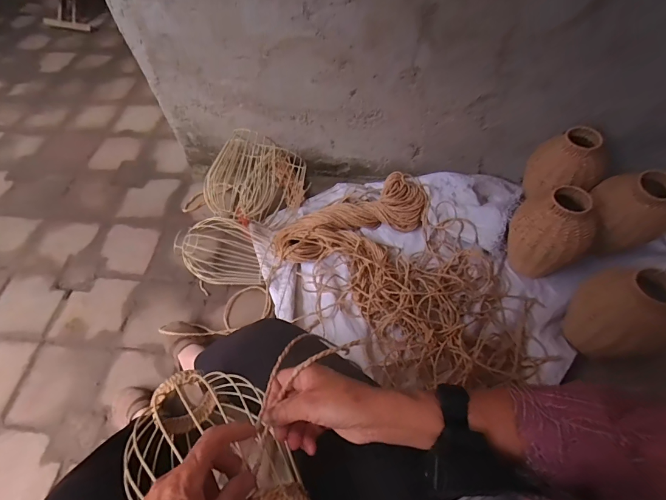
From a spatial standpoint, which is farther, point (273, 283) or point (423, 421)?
point (273, 283)

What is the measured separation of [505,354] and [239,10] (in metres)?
1.03

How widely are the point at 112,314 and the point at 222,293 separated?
30.5 cm

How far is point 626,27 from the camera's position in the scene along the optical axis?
87.8 cm

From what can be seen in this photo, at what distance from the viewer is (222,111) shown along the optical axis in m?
1.07

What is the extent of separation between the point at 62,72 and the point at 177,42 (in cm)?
136.9

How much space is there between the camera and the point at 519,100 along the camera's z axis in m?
1.00

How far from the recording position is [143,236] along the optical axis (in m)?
1.16

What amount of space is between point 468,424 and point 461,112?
3.057 ft

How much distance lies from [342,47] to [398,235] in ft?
1.77

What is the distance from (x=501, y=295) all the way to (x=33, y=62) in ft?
8.07

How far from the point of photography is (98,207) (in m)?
1.23

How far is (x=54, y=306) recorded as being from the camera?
3.362 feet

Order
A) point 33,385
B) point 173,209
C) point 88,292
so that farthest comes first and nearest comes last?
point 173,209 → point 88,292 → point 33,385

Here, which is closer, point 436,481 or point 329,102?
point 436,481

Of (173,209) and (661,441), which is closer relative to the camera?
(661,441)

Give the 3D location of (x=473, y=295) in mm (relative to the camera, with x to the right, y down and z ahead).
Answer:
(383, 124, 985)

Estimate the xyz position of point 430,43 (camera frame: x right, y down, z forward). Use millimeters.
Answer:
(235, -497, 866)

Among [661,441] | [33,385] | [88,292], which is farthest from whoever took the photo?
[88,292]

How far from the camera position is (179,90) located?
1.02 meters

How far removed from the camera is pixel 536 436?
30.3cm

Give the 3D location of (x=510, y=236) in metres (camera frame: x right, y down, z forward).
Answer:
(0.492, -0.038, 0.999)

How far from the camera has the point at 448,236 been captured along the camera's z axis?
1.09 m
